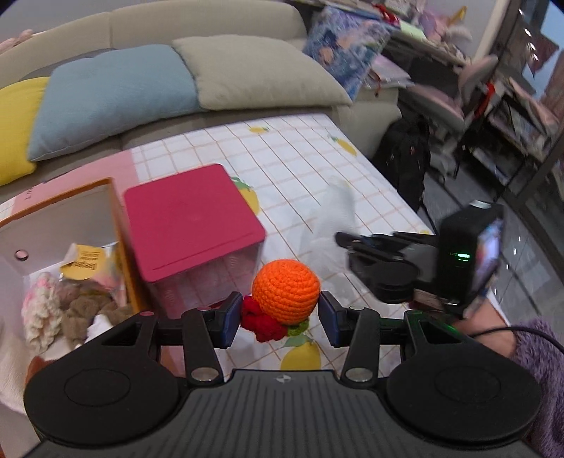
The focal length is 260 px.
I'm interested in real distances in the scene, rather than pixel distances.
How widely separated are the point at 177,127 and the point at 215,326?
1.831ft

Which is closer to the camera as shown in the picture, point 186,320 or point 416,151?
point 186,320

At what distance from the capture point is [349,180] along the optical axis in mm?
500

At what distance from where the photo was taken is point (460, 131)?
44.87 inches

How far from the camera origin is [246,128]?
21.51 inches

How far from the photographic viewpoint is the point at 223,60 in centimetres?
54.2

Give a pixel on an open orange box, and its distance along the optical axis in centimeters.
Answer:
(63, 267), 21.6 centimeters

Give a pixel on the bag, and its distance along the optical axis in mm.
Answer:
[329, 214], 301 mm

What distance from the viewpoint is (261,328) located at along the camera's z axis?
0.422 ft

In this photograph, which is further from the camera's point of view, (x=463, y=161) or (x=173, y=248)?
(x=463, y=161)

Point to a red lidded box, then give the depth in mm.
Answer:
[190,218], 230 mm

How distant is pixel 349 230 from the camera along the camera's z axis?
306 mm

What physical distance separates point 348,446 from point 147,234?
22.2 cm

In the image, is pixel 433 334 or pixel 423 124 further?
pixel 423 124

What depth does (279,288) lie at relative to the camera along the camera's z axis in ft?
0.427

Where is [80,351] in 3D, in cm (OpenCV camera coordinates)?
(-6.2, 3.5, 5.6)

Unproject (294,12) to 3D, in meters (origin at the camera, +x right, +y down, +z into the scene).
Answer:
(0.061, -1.182, 1.008)

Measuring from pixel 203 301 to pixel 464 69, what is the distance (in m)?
1.740

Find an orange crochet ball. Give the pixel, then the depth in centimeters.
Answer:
(286, 292), 12.9 centimeters

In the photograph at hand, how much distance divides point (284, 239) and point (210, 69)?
0.459 metres

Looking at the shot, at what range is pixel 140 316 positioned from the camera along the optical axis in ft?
0.281
